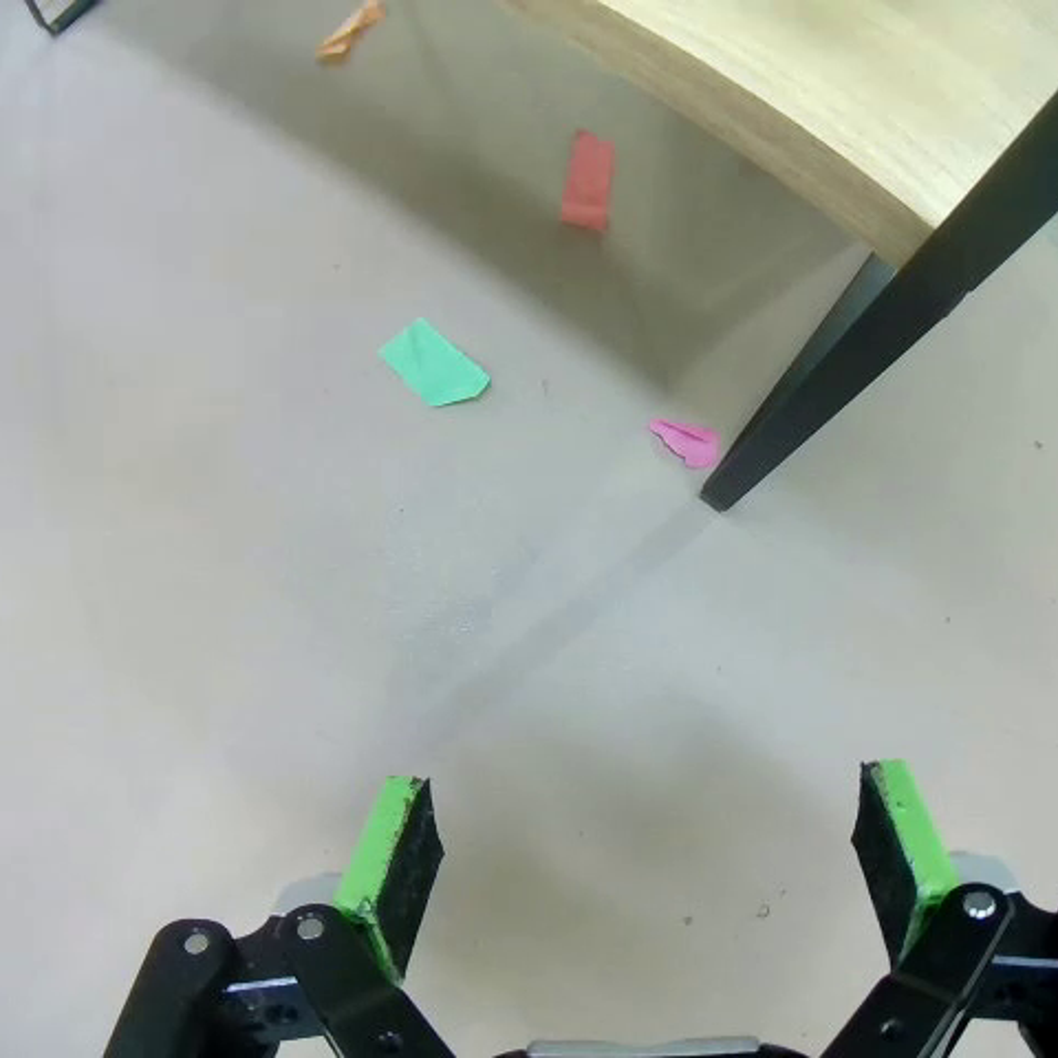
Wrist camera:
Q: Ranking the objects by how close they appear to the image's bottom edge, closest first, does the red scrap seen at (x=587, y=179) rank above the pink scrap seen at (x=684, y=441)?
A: no
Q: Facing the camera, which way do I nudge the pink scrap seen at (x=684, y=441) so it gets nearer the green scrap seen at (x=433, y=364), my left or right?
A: right
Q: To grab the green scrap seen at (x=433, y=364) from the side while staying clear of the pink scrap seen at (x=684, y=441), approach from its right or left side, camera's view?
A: left
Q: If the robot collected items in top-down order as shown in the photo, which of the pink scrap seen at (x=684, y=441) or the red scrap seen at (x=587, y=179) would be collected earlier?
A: the red scrap
